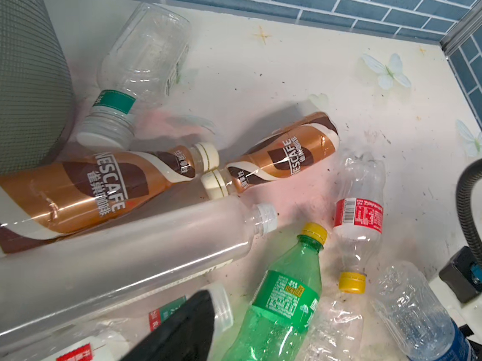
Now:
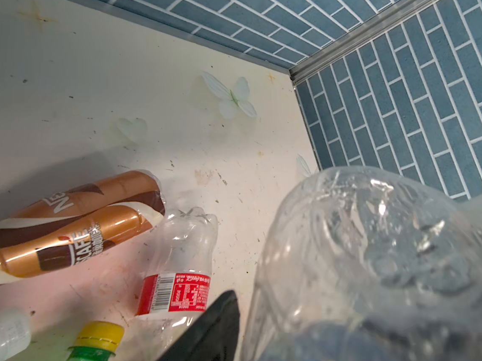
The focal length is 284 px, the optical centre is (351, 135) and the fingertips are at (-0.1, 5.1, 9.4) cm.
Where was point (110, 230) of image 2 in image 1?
[308, 147]
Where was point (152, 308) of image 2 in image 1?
[343, 221]
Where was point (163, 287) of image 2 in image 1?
[349, 207]
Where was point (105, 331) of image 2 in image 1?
[316, 228]
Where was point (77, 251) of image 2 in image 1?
[291, 158]
